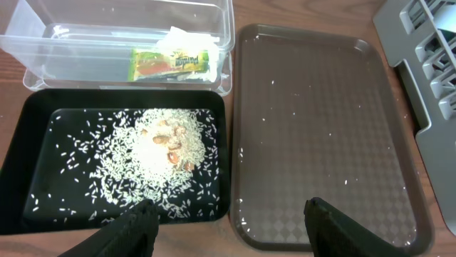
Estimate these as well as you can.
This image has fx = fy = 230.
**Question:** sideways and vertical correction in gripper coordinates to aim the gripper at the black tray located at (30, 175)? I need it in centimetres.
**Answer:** 26.1 cm to the left / 11.6 cm down

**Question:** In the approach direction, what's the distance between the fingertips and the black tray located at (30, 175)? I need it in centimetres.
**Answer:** 17.1 cm

